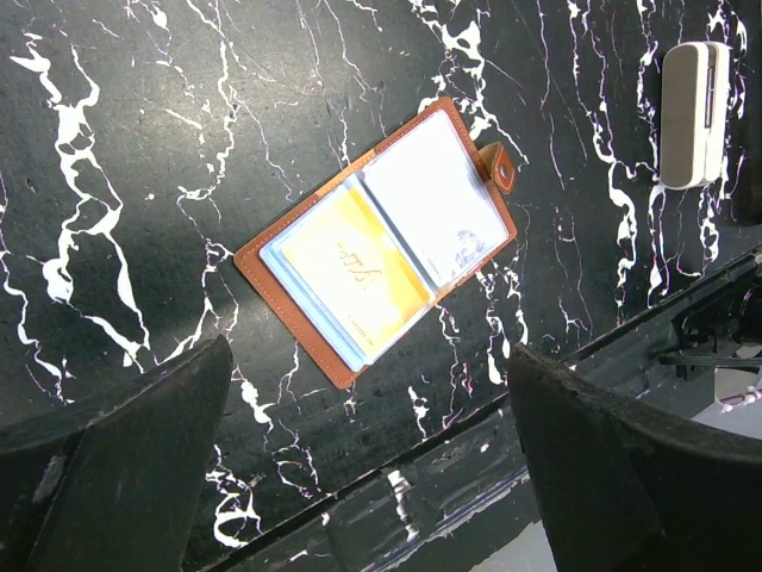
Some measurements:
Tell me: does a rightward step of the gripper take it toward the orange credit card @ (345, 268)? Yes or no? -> No
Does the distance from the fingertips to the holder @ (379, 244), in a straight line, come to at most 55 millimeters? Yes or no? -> No
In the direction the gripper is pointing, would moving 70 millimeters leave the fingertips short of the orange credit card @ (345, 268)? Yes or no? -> Yes
